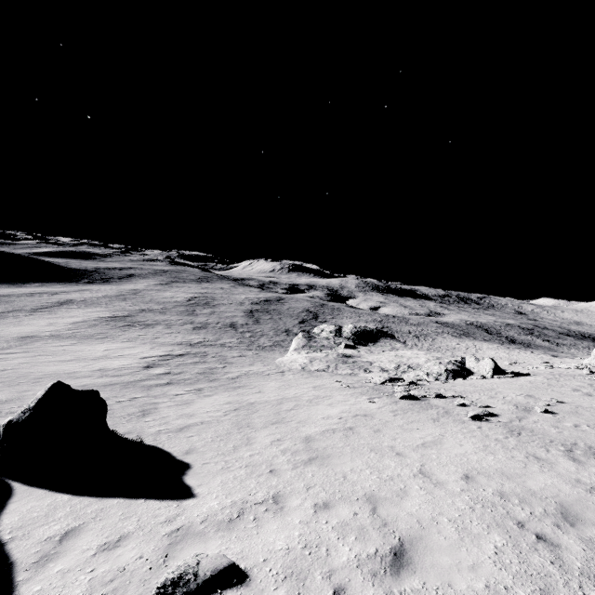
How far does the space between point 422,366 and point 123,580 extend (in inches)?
1206

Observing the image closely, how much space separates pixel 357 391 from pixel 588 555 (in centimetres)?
1535

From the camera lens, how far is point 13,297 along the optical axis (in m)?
72.3

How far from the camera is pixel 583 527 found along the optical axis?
5.88 m

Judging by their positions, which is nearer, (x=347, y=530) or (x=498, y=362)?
(x=347, y=530)

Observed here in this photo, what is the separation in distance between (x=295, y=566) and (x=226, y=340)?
1801 inches

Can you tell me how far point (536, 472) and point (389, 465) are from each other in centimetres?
395

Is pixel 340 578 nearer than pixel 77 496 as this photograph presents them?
Yes

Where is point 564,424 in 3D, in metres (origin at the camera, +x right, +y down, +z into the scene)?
(11.28, 5.36, 12.55)

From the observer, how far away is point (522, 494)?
7.08 metres

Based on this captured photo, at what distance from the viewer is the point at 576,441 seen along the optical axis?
34.8 ft

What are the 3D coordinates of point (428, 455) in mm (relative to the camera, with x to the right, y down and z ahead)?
(4151, 5007, 9453)

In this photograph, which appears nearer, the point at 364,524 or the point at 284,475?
the point at 364,524

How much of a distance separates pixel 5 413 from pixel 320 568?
1630 centimetres

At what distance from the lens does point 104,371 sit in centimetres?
2372

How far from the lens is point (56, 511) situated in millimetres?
6500

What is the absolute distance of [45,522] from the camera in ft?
20.1

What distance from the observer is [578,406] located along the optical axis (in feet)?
50.9

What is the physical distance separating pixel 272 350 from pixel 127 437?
118 feet

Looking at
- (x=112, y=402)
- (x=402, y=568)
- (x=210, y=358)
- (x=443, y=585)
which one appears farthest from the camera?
(x=210, y=358)

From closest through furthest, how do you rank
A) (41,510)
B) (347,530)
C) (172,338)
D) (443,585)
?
(443,585), (347,530), (41,510), (172,338)

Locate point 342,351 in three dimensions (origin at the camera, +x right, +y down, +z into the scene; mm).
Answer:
(6460, 7792, 42625)

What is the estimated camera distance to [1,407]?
47.1 ft
